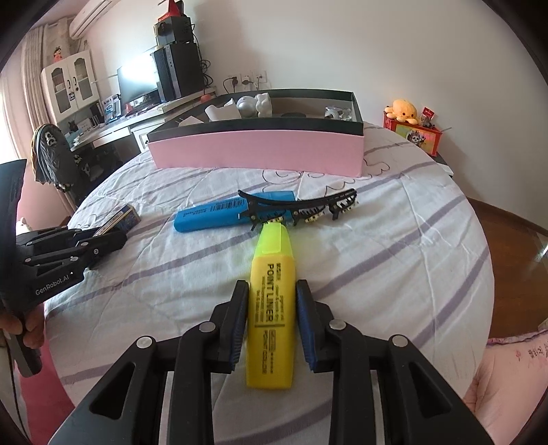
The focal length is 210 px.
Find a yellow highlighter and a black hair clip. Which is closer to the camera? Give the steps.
Yellow highlighter: at (271, 309), depth: about 10.1 cm
Black hair clip: at (261, 211), depth: about 15.4 cm
Depths: 10.1 < 15.4
Closer: yellow highlighter
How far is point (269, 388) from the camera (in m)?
0.08
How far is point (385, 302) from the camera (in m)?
0.10
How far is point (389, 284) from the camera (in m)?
0.11
